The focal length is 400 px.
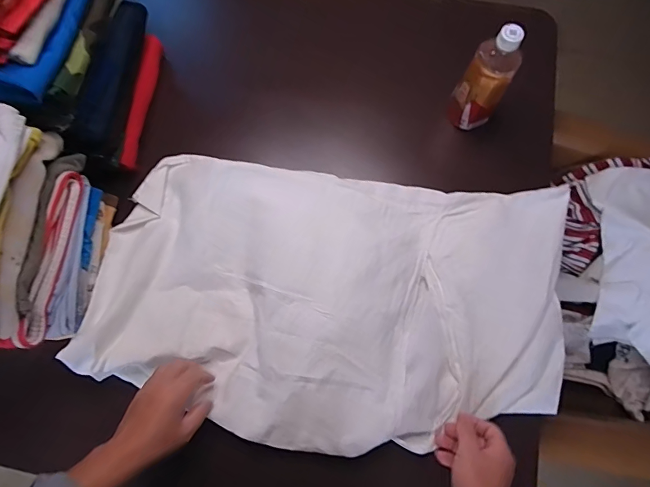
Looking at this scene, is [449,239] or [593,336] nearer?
[449,239]

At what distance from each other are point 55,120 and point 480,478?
28.46 inches

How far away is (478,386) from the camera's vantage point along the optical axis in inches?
22.61

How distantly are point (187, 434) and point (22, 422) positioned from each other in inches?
15.78

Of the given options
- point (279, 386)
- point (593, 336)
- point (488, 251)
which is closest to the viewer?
point (279, 386)

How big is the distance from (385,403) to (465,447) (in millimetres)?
112

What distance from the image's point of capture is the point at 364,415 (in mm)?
554

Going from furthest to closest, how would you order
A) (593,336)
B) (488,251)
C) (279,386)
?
(593,336), (488,251), (279,386)

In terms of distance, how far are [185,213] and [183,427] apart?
34.1cm

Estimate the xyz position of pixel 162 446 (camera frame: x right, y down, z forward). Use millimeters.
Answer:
(-198, 247, 473)

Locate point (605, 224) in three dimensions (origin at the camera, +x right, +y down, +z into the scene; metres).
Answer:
(0.564, -0.037, 0.825)

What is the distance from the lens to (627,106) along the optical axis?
1.414m

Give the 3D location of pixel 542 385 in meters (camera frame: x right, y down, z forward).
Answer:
(0.312, 0.205, 0.582)

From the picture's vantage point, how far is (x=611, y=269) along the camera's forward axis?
0.809 m

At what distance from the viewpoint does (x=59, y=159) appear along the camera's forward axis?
562 mm

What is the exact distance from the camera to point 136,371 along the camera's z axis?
60.6 cm

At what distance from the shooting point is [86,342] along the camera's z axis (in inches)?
22.01

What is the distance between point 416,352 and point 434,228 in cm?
20.3

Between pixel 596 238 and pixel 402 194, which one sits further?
pixel 596 238

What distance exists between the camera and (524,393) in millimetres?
578

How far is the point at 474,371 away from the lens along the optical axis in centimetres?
57.8

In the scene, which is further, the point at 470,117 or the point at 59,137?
the point at 470,117

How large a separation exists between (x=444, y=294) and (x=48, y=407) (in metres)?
0.718
